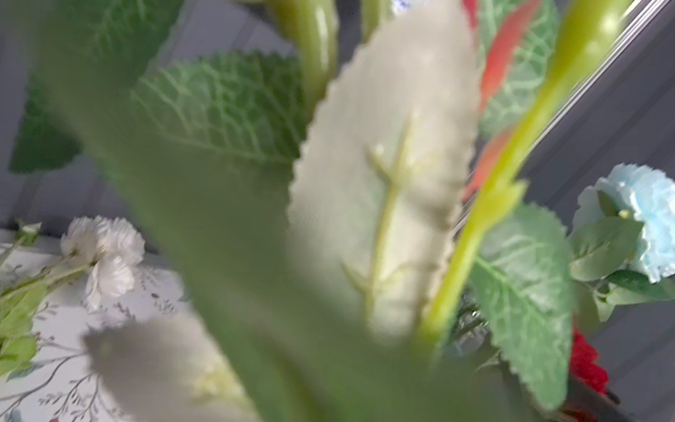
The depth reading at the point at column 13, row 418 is 0.331 m.
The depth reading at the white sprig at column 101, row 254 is 0.415 m.
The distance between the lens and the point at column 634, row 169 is 0.331 m.
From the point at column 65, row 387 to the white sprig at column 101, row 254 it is 0.107 m.
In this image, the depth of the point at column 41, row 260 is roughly 0.454 m.
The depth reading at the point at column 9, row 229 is 0.484 m.
